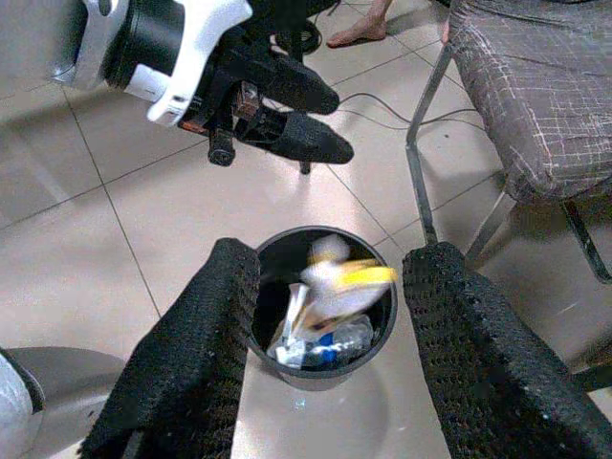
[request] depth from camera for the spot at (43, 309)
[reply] 0.844 m.
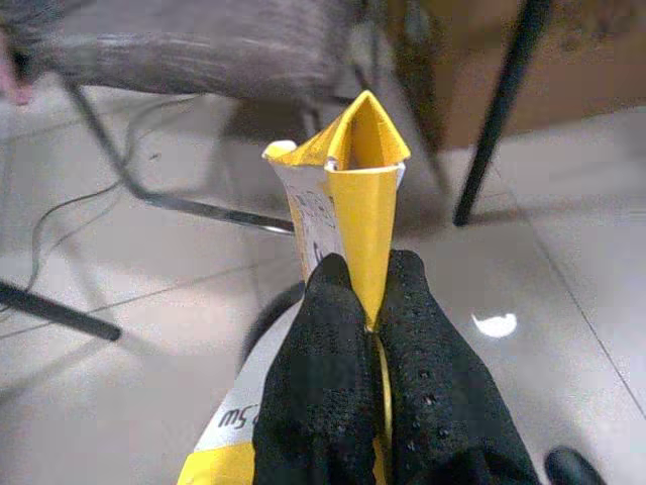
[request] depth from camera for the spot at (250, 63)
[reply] 0.468 m.
